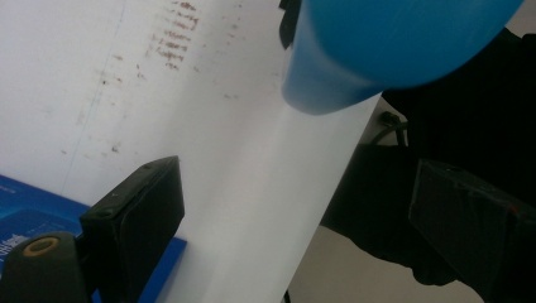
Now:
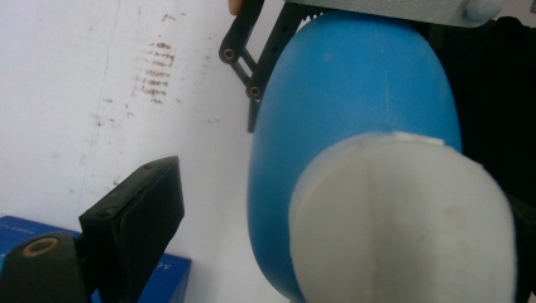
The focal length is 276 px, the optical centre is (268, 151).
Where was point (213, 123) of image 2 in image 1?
[230, 98]
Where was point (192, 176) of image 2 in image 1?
[200, 152]
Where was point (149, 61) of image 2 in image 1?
[170, 20]
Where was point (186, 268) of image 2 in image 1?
[181, 250]
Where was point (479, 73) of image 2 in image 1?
[502, 87]
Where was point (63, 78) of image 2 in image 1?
[69, 25]
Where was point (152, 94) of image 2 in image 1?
[168, 57]
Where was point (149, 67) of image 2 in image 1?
[169, 27]
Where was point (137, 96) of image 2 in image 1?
[151, 57]
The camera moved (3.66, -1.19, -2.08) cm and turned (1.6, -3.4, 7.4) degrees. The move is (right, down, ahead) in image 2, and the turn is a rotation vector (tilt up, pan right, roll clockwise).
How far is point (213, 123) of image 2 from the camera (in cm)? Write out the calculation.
Same point in image 1: (230, 98)
Lens distortion: small
With the camera's turn undone = (230, 98) rotated by (-1.6, 3.4, -7.4) degrees = (241, 110)
Parallax in x = 241 - 213 = 28 px
Pixels from centre = 241 - 268 = -27 px
Depth = (focal length × move right - pixels from centre × move ahead) / parallax = (276 × 3.66 - (-27) × (-2.08)) / 28 = (1010.16 - 56.16) / 28 = 954 / 28 = 34.1 cm
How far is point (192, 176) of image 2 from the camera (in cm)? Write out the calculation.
Same point in image 1: (200, 152)
Lens distortion: small
With the camera's turn undone = (200, 152) rotated by (-1.6, 3.4, -7.4) degrees = (218, 167)
Parallax in x = 218 - 192 = 26 px
Pixels from centre = 218 - 268 = -50 px
Depth = (focal length × move right - pixels from centre × move ahead) / parallax = (276 × 3.66 - (-50) × (-2.08)) / 26 = (1010.16 - 104) / 26 = 906.16 / 26 = 34.9 cm
